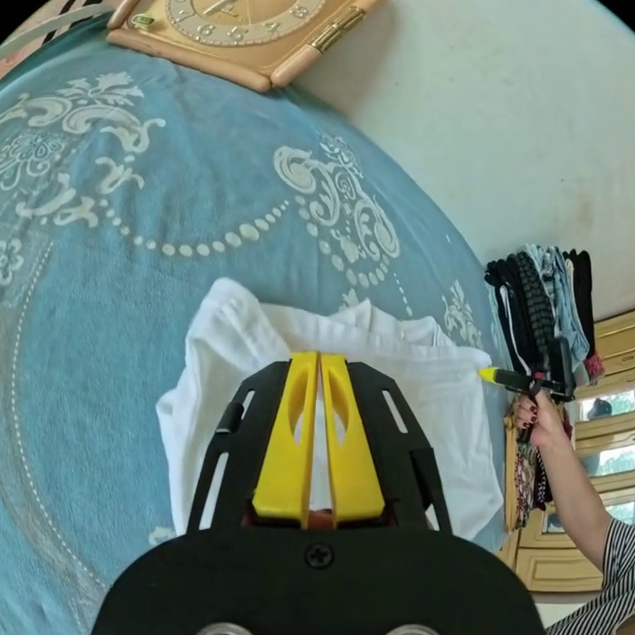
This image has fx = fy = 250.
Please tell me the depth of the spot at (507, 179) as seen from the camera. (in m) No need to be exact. 0.79 m
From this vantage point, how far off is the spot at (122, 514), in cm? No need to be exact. 13 cm
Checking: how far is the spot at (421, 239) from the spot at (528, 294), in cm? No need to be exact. 72 cm
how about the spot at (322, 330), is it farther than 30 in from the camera no
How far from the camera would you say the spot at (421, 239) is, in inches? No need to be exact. 27 in
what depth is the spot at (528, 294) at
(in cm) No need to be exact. 94 cm
